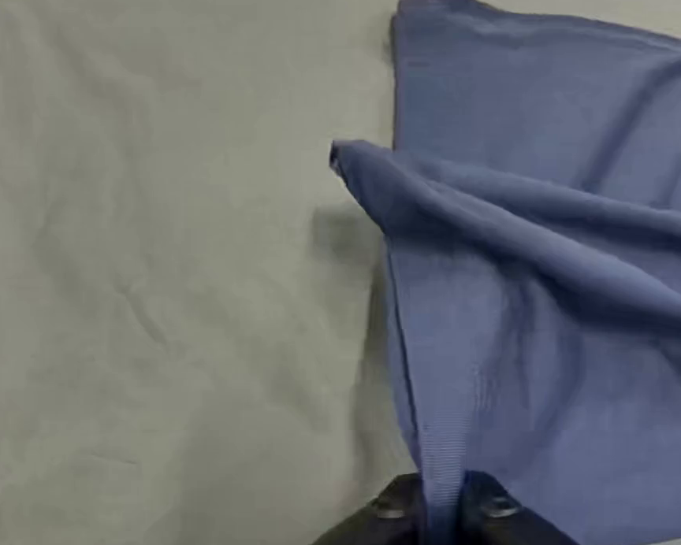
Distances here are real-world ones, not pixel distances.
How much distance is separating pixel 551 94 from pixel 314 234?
0.460 ft

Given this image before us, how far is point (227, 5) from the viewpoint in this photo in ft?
1.046

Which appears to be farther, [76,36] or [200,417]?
[76,36]

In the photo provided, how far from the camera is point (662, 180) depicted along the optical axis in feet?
0.596

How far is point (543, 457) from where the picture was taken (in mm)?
128

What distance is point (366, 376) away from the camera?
0.543ft

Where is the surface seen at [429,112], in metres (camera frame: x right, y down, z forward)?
(0.045, -0.086, 0.227)

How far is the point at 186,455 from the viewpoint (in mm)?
160

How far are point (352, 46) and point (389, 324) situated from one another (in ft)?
0.630

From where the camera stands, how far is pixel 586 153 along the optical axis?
19.8 centimetres

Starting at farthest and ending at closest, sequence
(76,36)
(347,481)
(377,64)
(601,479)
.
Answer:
(76,36), (377,64), (347,481), (601,479)

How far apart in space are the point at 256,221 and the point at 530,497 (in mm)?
156

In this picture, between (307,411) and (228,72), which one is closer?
(307,411)

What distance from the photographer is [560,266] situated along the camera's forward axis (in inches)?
5.79

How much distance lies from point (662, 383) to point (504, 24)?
0.806 feet

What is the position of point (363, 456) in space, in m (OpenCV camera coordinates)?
(0.007, 0.066, 0.154)

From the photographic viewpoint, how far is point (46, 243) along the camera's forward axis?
0.210 meters

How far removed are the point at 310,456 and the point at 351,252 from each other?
0.083 m

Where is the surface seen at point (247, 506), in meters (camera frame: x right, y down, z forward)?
(-0.037, 0.084, 0.150)

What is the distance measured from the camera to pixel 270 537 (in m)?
0.144

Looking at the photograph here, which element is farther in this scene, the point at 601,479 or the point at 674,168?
the point at 674,168

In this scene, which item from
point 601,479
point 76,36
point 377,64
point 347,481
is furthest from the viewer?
point 76,36

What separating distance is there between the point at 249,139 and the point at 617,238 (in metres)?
0.188
